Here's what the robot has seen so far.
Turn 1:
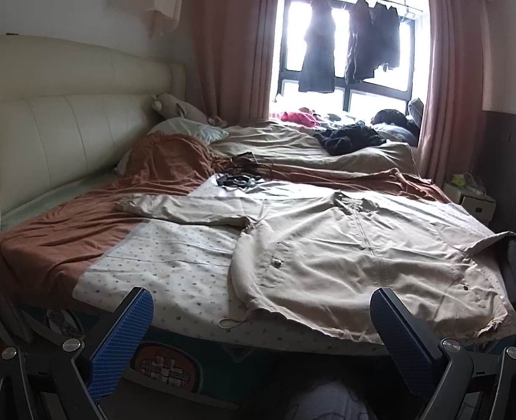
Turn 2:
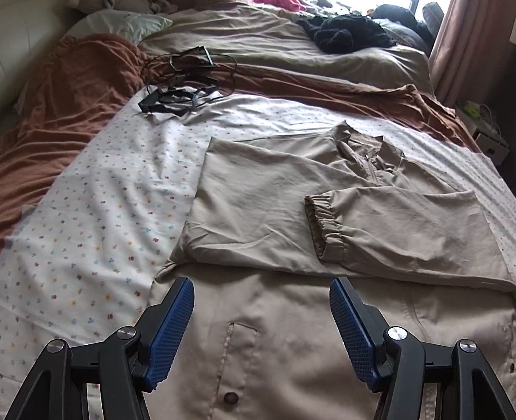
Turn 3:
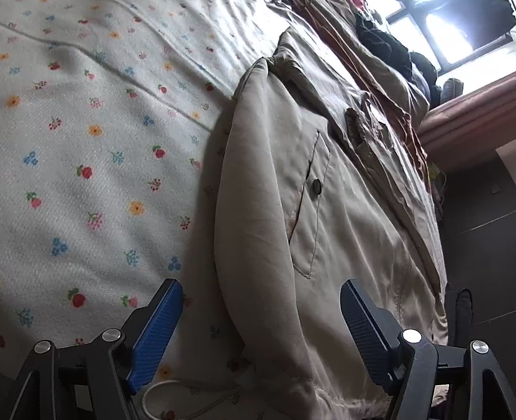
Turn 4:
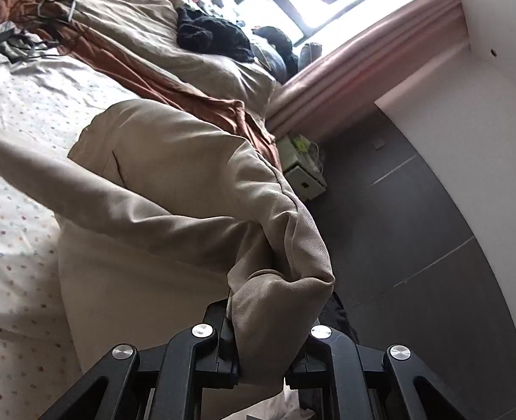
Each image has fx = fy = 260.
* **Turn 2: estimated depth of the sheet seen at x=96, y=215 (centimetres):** 34.3
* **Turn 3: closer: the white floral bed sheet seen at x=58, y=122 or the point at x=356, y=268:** white floral bed sheet seen at x=58, y=122
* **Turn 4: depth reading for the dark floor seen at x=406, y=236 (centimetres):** 147.6
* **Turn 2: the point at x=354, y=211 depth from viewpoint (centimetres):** 42.7
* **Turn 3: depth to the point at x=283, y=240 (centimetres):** 13.5
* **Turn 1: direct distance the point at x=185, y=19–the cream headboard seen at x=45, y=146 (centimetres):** 165.6
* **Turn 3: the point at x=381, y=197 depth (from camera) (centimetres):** 41.9
